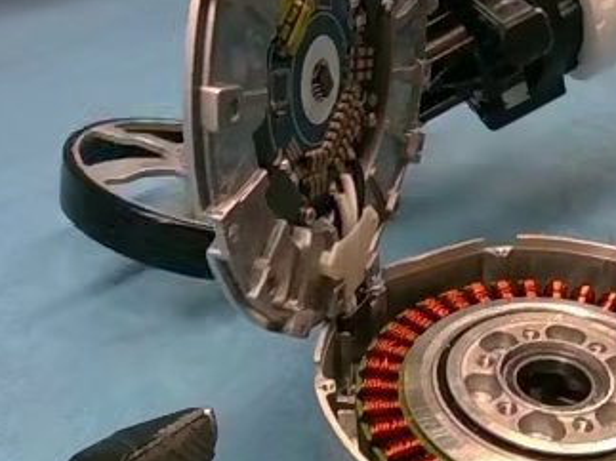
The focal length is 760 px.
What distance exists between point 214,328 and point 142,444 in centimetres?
12.5

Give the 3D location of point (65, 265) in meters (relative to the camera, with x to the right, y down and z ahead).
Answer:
(-0.074, 0.011, 0.239)

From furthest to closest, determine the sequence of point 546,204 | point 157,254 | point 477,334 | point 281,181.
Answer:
1. point 546,204
2. point 157,254
3. point 477,334
4. point 281,181

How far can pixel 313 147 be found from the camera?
143 millimetres

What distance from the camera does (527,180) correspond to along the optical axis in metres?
0.28

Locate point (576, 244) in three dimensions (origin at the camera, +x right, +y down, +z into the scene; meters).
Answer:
(0.064, 0.003, 0.174)

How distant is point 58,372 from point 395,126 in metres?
0.10

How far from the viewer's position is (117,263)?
0.786 ft

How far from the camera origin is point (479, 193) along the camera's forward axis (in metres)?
0.27

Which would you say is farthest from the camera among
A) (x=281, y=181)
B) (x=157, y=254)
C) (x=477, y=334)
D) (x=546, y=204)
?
(x=546, y=204)

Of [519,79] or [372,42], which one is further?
[519,79]

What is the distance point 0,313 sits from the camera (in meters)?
0.22

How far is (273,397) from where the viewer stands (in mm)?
182

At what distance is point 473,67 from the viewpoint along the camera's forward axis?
214 millimetres

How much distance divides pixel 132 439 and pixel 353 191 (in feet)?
0.28

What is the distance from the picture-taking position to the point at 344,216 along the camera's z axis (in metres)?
0.15

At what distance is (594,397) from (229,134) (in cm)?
8.4

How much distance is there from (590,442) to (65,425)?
0.12m

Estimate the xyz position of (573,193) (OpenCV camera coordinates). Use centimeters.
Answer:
(9.8, -1.4, 27.2)

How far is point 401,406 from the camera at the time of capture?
0.460 feet

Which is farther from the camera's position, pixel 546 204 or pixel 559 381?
pixel 546 204

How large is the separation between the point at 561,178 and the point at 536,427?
170 mm

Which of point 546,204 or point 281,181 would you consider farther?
point 546,204
